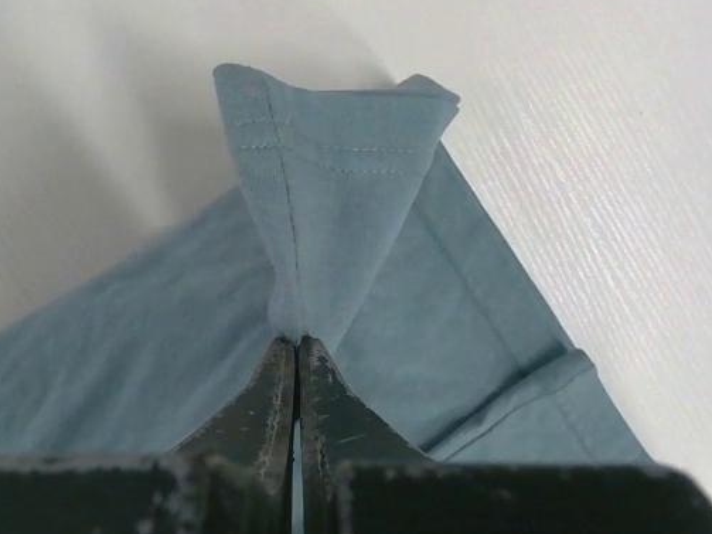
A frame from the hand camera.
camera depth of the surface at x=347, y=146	9 inches.
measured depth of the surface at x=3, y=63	9 inches.
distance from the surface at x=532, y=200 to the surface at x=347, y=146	4 inches.
